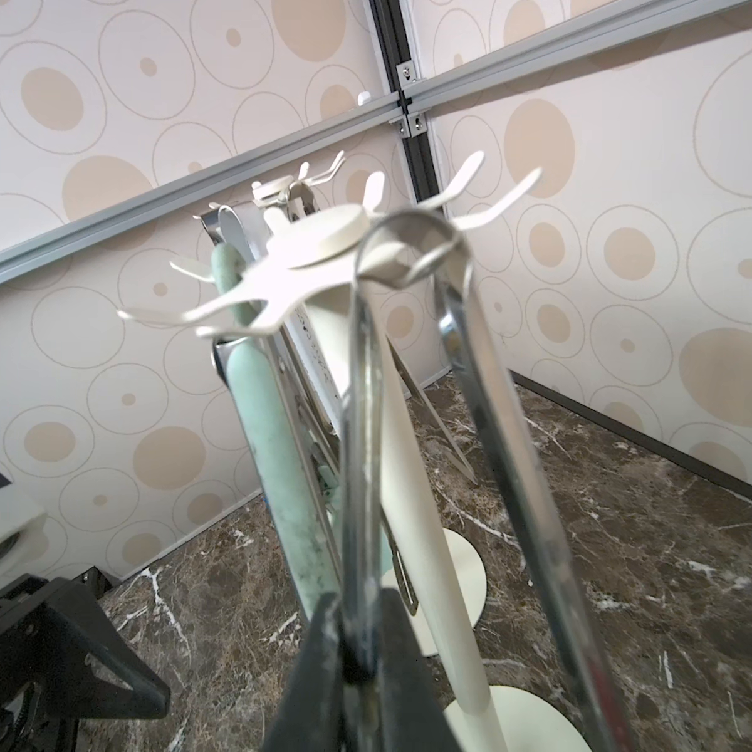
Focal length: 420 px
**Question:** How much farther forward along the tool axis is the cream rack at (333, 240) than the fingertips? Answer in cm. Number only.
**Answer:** 3.8

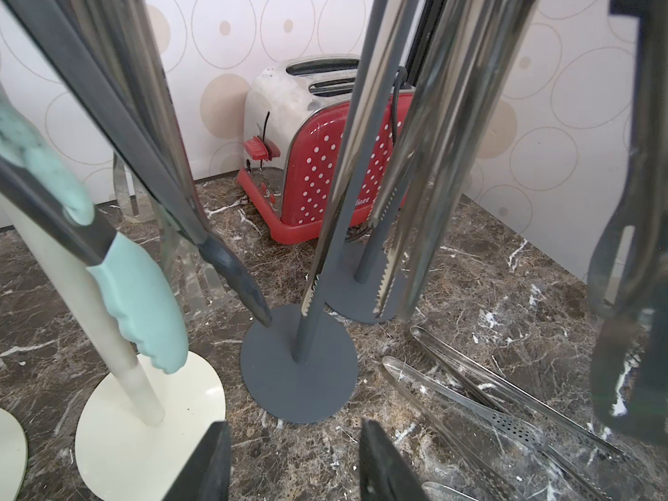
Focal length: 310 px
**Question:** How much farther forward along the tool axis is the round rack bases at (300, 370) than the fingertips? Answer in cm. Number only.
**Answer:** 20.4

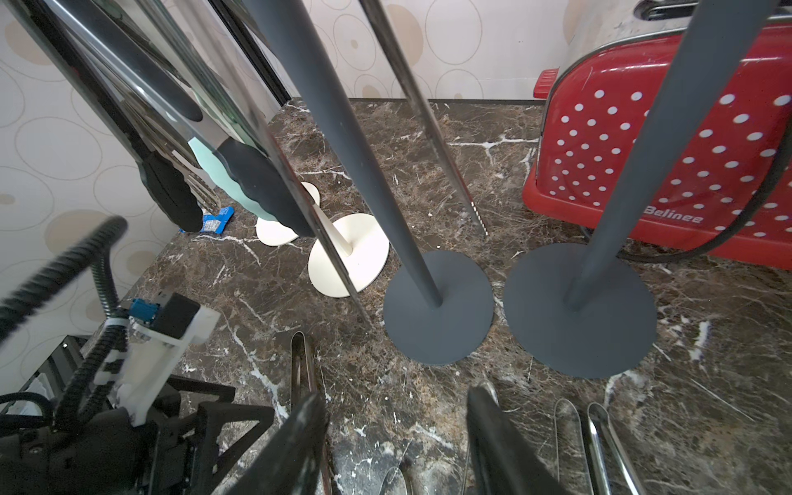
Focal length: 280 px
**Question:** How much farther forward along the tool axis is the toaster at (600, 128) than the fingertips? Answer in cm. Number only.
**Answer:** 19.3

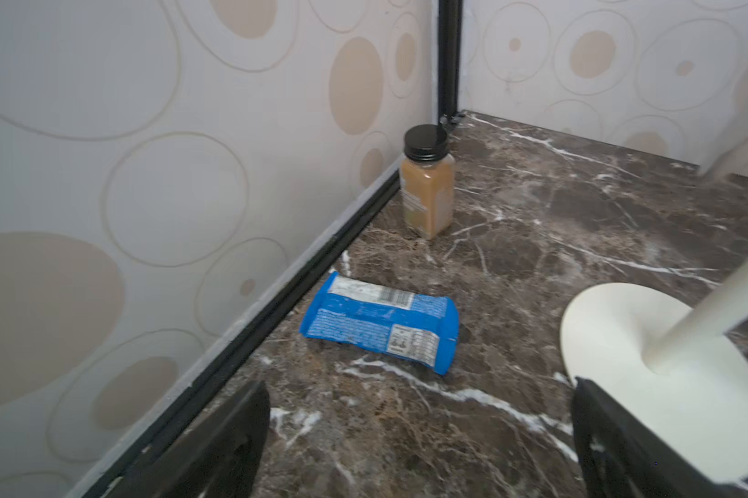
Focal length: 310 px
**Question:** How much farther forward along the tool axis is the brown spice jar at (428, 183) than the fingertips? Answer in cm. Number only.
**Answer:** 20.7

